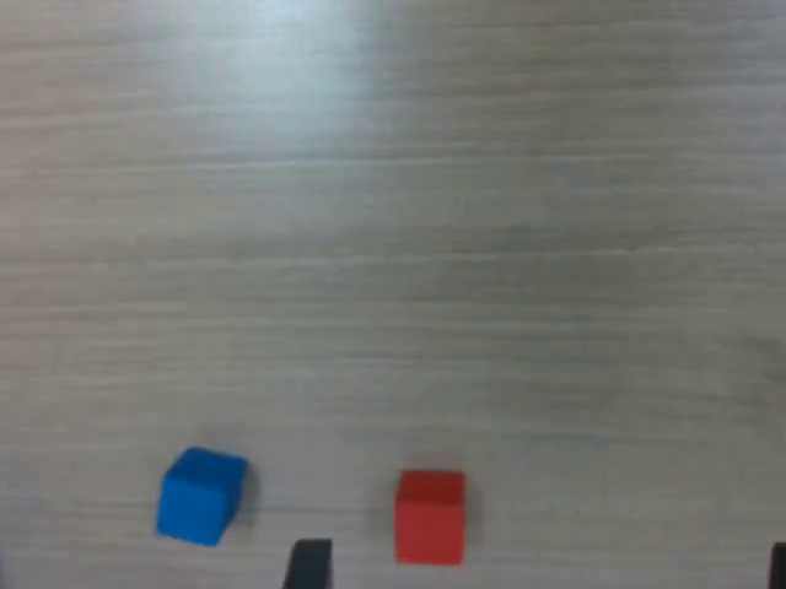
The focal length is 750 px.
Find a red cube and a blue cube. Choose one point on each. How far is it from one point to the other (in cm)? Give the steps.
Red cube: pixel (430, 517), depth ~ 27.9 cm
Blue cube: pixel (200, 493), depth ~ 28.8 cm
Offset across the image ~ 8.7 cm
Depth offset = 28.8 - 27.9 = 0.9 cm
Distance = sqrt(offset across the image**2 + depth offset**2) = sqrt(8.7**2 + 0.9**2) = 8.7 cm
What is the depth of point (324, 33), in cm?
27.1
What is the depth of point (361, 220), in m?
0.28
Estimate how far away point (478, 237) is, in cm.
28.0
